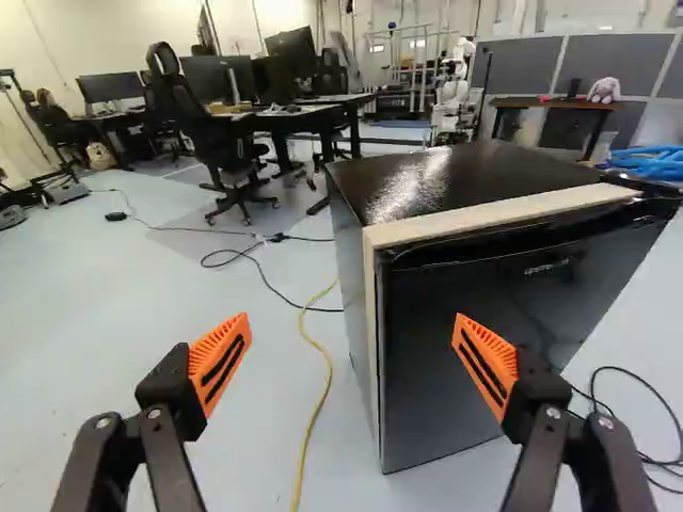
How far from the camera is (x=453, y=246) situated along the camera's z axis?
12.17 inches

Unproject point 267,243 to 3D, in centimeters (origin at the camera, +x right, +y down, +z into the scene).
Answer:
(-62.8, -16.5, 188.9)

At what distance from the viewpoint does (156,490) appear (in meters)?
0.079

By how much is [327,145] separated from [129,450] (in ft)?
7.776

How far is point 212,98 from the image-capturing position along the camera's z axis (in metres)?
1.921

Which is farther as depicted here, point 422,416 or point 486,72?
point 486,72

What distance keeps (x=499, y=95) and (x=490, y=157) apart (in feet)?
9.821

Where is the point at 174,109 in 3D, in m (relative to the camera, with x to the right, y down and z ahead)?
(-1.138, -1.005, 1.609)

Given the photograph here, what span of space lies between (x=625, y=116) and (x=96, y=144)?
24.069 feet

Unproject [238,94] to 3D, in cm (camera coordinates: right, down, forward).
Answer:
(-99.4, -150.3, 221.0)

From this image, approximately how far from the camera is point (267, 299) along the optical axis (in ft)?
4.610

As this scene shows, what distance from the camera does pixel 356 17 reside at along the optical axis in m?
5.426

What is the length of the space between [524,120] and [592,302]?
3.358 meters

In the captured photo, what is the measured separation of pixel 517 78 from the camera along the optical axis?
2.582 meters

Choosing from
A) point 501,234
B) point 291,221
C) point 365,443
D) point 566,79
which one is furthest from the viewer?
point 566,79

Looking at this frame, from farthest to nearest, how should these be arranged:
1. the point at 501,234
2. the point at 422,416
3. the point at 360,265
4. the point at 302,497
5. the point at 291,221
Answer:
the point at 291,221 > the point at 302,497 > the point at 422,416 > the point at 360,265 > the point at 501,234

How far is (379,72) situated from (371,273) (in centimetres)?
710.7

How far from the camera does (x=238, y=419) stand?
0.905 m

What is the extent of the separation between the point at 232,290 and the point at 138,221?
171.2cm

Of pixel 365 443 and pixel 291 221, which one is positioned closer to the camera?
pixel 365 443

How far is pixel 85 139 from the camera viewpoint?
165.23 inches

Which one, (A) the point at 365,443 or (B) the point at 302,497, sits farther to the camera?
(A) the point at 365,443

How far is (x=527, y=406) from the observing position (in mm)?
110
